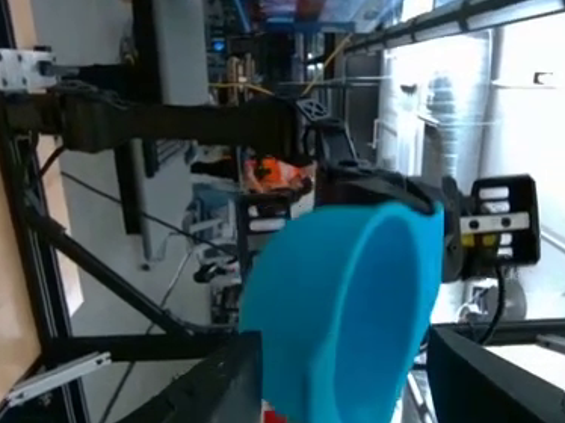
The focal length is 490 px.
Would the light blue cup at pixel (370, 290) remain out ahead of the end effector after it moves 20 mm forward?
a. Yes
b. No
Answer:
a
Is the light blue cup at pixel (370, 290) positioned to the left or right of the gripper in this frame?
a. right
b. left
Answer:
a
